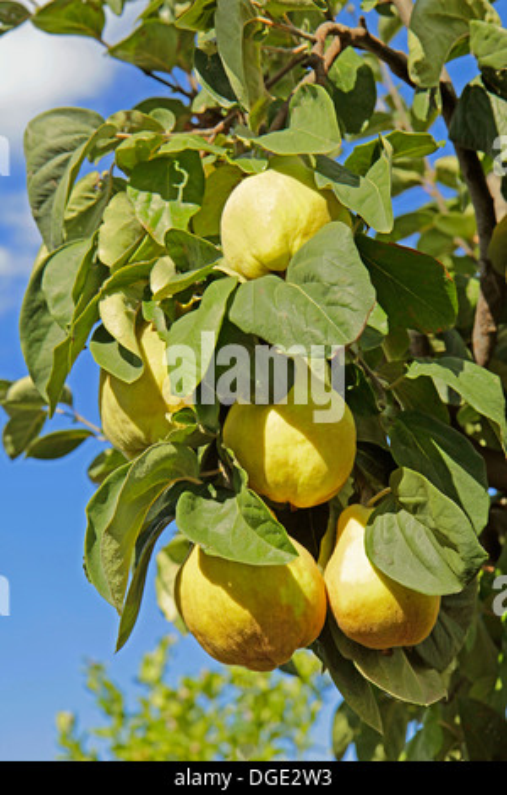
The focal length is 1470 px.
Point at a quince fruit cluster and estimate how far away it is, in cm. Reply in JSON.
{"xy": [272, 467], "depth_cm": 84.0}
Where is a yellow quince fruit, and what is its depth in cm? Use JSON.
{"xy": [252, 608], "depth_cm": 82.6}
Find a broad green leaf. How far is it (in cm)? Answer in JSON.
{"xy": [129, 513], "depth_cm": 84.3}
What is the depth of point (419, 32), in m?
1.088
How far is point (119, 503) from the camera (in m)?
0.828
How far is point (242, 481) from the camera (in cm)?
82.5
